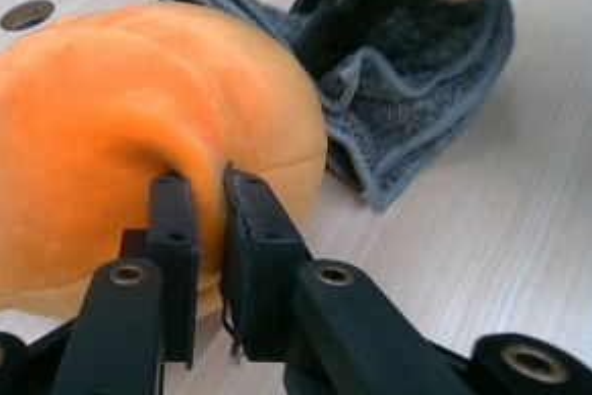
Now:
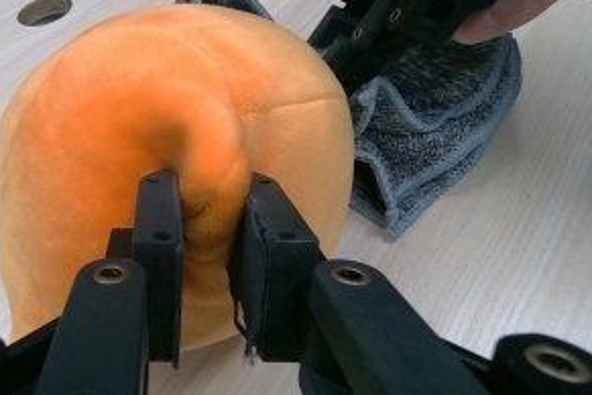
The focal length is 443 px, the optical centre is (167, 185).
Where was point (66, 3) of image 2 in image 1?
[48, 6]
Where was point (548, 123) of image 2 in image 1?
[534, 105]
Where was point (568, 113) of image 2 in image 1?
[554, 94]
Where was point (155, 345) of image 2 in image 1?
on the gripper
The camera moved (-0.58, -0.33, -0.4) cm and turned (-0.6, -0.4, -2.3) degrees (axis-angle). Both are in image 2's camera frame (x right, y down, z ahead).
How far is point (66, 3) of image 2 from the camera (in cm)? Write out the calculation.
In image 1: (48, 6)
Lens distortion: small
Without the rotation = (48, 6) rotated by (0.6, 0.4, 2.3) degrees = (58, -4)
Shift in x = 58 − 66 = -8 px, too small to triangulate
Depth ≈ 39.2 cm
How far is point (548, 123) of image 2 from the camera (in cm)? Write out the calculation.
In image 1: (534, 105)
Lens distortion: small
Without the rotation = (534, 105) rotated by (0.6, 0.4, 2.3) degrees = (543, 115)
Shift in y = 115 − 123 = -8 px, too small to triangulate
Depth ≈ 22.7 cm
